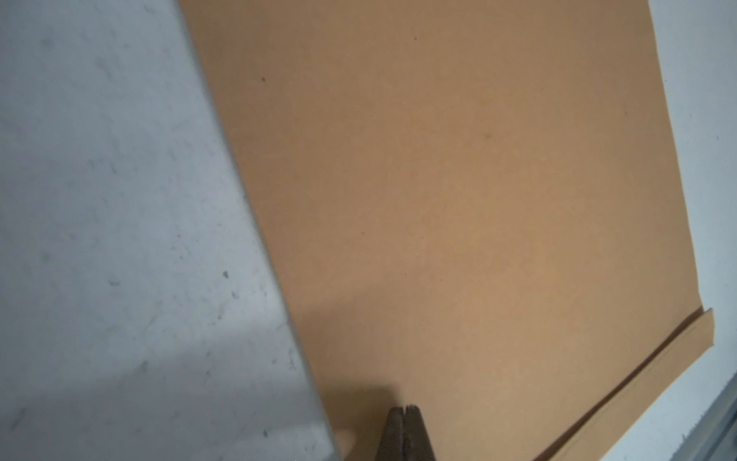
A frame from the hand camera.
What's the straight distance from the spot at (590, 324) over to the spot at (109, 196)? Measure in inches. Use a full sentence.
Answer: Measured in 3D, the distance from the spot at (590, 324) to the spot at (109, 196) is 7.6 in.
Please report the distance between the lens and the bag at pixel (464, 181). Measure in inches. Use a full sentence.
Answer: The z-distance from the camera to the bag at pixel (464, 181) is 4.3 in.
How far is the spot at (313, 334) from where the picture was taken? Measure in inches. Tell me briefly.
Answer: The scene depth at the spot at (313, 334) is 3.3 in.
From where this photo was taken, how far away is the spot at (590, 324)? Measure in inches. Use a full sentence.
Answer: The spot at (590, 324) lies at roughly 5.1 in from the camera.
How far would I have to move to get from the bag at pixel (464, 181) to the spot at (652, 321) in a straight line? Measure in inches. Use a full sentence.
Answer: The direct distance between the bag at pixel (464, 181) and the spot at (652, 321) works out to 6.1 in.
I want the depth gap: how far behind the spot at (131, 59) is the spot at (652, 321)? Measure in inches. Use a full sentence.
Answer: Along the optical axis, the spot at (652, 321) lies beyond the spot at (131, 59) by 2.9 in.
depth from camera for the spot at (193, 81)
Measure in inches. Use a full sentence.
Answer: The picture puts the spot at (193, 81) at a depth of 3.3 in.
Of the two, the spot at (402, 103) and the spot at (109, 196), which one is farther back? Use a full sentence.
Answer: Seen from the camera, of the spot at (402, 103) and the spot at (109, 196) the further one is the spot at (402, 103).
